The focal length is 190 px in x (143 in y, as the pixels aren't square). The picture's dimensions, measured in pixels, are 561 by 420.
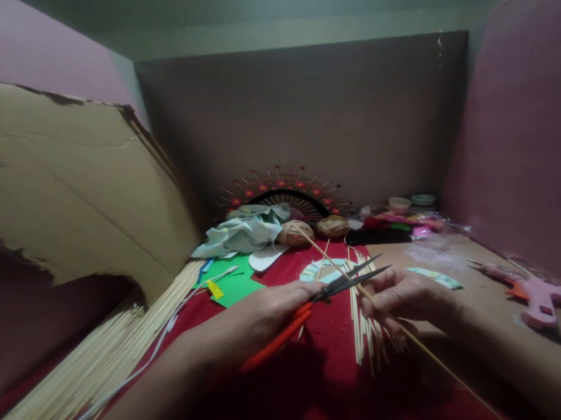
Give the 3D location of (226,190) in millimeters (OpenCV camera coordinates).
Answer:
(-161, -80, 610)

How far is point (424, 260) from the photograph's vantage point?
337 mm

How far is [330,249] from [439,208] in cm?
37.9

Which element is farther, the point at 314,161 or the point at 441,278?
the point at 314,161

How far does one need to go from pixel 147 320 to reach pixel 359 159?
2.221 feet

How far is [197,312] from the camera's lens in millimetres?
332

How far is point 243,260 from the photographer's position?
0.441 metres

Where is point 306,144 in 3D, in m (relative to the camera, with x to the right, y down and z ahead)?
(0.080, -0.261, 0.548)

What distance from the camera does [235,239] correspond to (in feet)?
1.619

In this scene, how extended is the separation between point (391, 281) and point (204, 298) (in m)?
0.321

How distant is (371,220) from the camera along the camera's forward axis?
1.727 ft

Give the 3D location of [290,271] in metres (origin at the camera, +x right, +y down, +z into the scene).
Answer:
(0.023, 0.170, 0.389)

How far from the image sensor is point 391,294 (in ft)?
0.566

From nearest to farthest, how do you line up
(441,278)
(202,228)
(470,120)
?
1. (441,278)
2. (470,120)
3. (202,228)

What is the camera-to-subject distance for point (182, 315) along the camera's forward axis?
1.090 feet

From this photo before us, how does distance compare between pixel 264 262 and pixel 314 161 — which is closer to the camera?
pixel 264 262

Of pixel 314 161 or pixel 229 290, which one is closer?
pixel 229 290

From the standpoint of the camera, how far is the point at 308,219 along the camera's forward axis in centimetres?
55.5

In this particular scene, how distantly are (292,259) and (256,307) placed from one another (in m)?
0.250

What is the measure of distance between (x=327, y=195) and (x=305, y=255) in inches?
10.43

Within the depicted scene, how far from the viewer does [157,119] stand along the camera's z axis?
52.1cm

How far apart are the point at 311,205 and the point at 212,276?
366 mm

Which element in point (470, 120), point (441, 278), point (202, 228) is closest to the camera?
point (441, 278)
